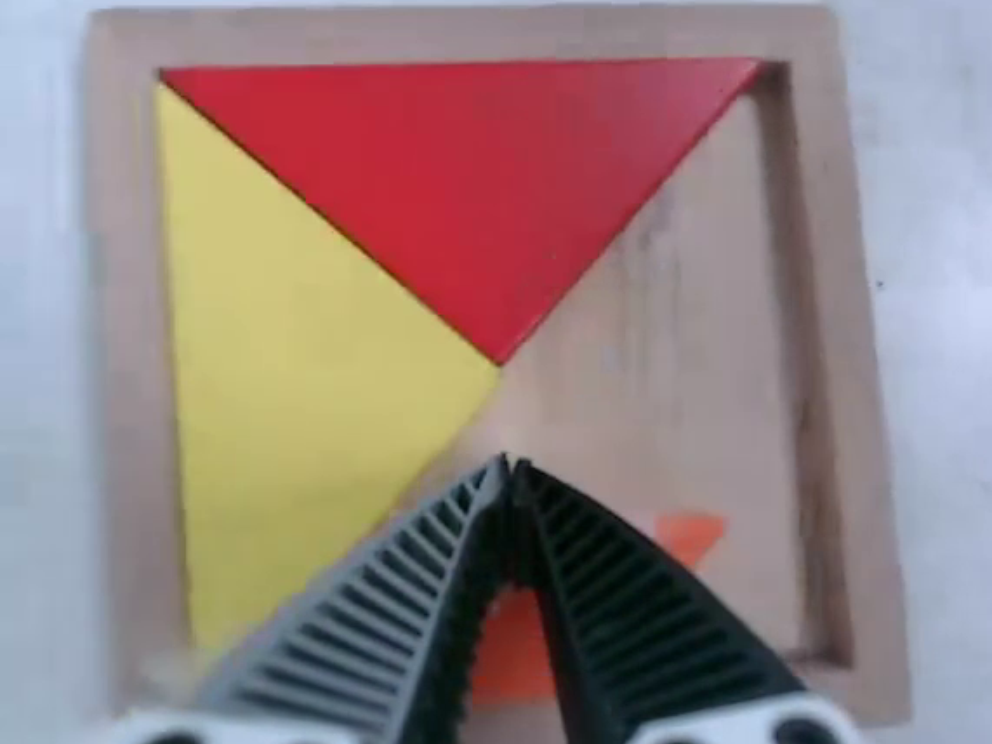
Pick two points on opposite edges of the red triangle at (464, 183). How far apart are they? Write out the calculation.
True size ≈ 4.5 cm
Opposite edges: (462, 64), (467, 338)
Apparent size = √((467 − 462)² + (338 − 64)²) = 274 px
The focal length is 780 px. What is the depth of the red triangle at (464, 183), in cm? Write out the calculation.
Depth = focal length × true size / apparent size = 780 × 4.5 / 274 = 12.8 cm
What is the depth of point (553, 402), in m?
0.132
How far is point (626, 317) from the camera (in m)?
0.135
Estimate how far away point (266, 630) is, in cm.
8.9
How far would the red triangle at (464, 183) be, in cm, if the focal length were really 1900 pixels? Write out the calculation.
Depth = focal length × true size / apparent size = 1900 × 4.5 / 274 = 31.2 cm
